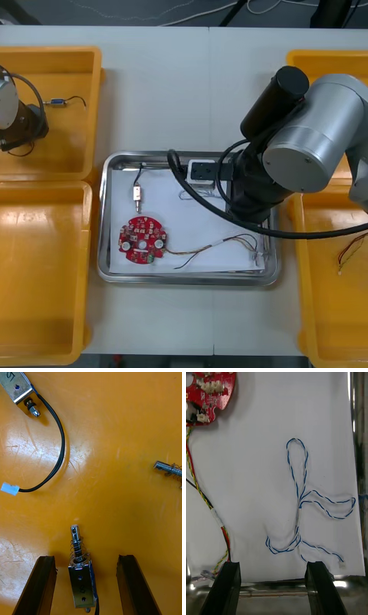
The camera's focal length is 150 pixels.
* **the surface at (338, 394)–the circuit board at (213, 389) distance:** 11.9 cm
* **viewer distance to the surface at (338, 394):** 14.3 cm
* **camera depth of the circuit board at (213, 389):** 13.7 cm
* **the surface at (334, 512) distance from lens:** 16.1 cm
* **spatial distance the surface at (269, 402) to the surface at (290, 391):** 2.2 cm
